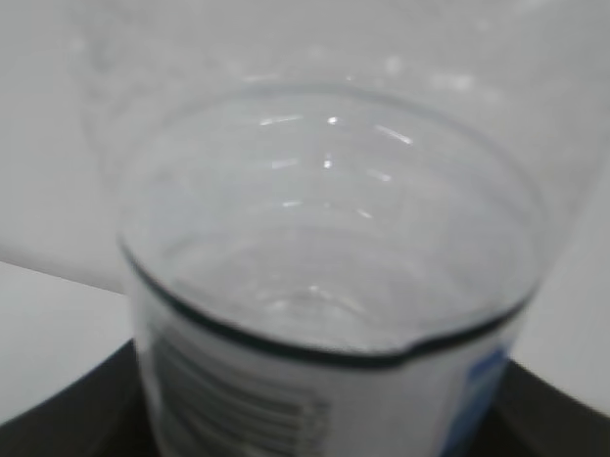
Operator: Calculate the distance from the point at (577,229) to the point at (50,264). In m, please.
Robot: 0.472 m
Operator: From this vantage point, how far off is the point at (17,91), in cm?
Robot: 39.5 cm
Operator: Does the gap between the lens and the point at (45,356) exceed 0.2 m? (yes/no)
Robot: yes
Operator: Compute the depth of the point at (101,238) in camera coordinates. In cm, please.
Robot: 45.6 cm
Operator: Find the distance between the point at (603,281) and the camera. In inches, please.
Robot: 14.1 in
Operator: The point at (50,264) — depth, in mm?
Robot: 487 mm
